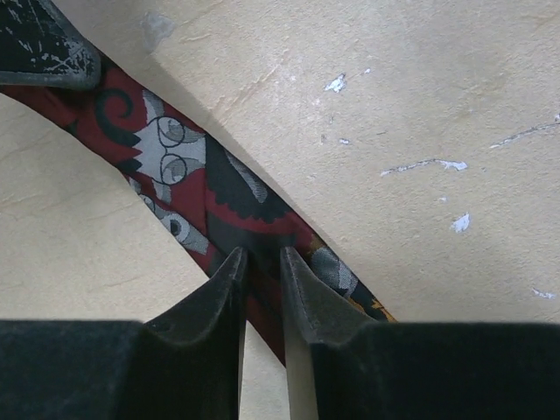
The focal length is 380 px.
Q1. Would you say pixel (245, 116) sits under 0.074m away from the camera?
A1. No

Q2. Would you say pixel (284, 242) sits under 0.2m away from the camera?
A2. Yes

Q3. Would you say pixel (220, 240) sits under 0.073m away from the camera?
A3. No

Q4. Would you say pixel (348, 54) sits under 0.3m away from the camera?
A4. Yes

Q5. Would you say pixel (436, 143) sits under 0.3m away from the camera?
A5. Yes

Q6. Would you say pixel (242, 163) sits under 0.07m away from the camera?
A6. No

